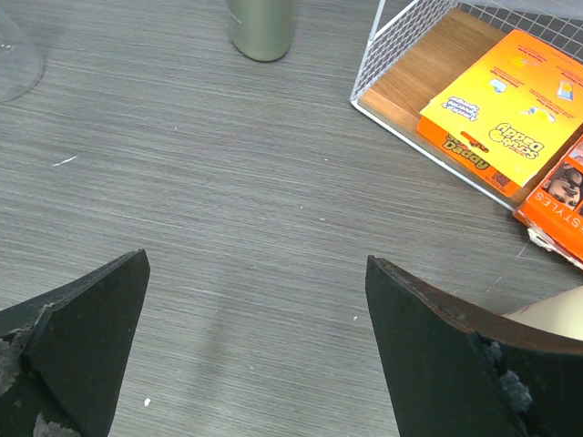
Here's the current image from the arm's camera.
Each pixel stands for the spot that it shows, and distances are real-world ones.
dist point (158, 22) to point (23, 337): 480 millimeters
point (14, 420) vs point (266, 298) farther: point (266, 298)
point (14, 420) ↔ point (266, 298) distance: 263 millimeters
